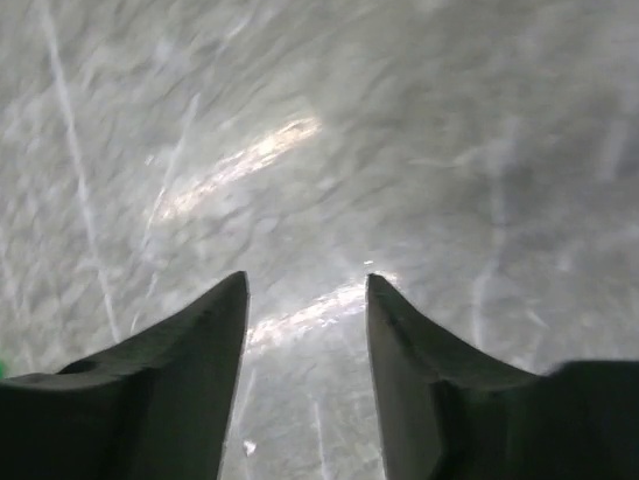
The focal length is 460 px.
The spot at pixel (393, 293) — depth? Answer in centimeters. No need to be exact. The camera is 12 centimeters from the spot at pixel (393, 293).
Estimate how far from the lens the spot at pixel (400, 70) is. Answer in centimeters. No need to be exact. 21 centimeters or so.
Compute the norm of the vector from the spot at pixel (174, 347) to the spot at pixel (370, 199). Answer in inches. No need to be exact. They're about 6 inches apart.
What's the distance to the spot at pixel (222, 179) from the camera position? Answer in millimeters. 243 millimeters or so.
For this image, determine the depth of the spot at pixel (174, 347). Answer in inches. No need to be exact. 3 inches.
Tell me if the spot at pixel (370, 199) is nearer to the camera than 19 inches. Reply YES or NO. YES
